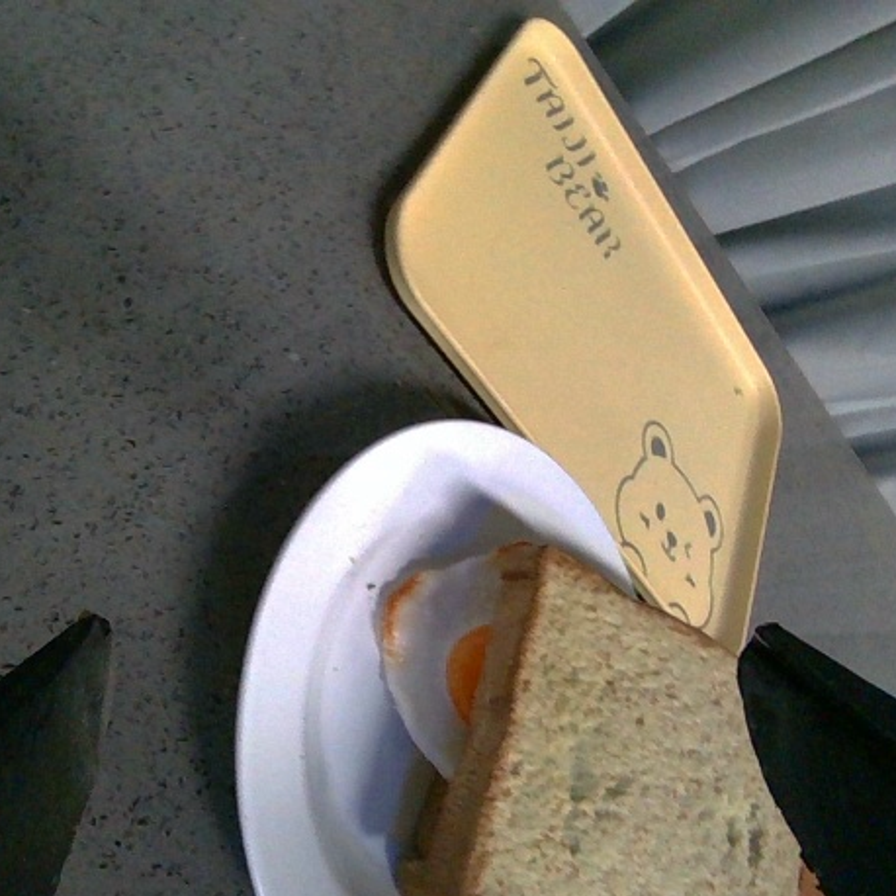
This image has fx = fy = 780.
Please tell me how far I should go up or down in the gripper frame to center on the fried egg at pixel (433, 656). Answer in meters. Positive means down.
0.109
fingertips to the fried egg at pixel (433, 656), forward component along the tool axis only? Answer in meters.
0.116
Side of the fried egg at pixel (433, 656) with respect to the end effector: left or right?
right
